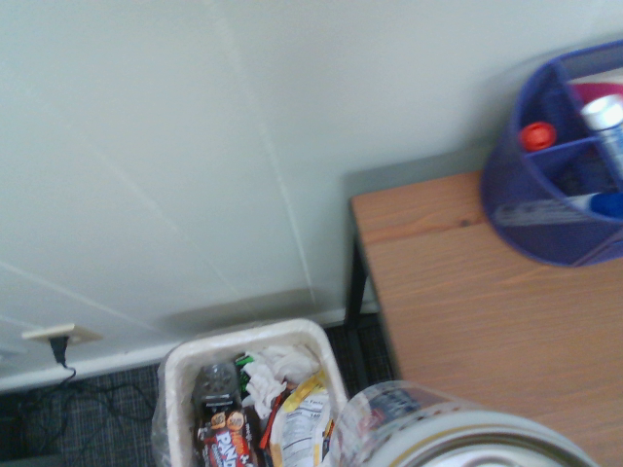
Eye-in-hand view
From this vantage point, how far off is the spot at pixel x=556, y=283 (mm)? No need to be exact. Just the number.

489

How far does the camera sit from the spot at pixel x=293, y=197 (mm)? No need to be exact. Just the number.

631

Checking: how far is the spot at pixel x=89, y=423 from my camera right now (mm)? No need to be exact. Just the number.

1214

